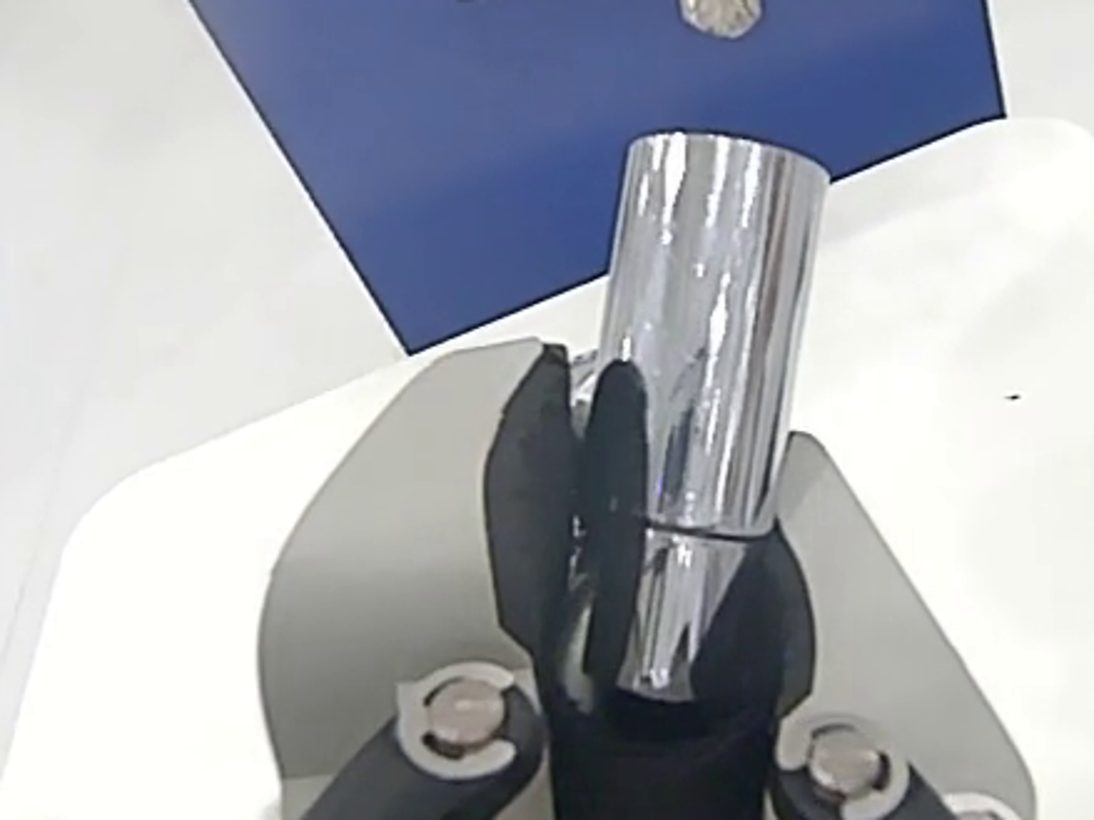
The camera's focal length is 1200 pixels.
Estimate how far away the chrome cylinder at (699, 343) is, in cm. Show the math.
Physical size ~ 5.1 cm
Opposite edges: (643, 694), (732, 137)
Size in the image = sqrt((732 - 643)**2 + (694 - 137)**2) = 564 px
Distance from the camera = focal length * physical size / size in the image = 1200 * 5.1 / 564 = 10.9 cm
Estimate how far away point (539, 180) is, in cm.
69.7
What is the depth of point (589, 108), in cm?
67.4
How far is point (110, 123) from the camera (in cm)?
309.6
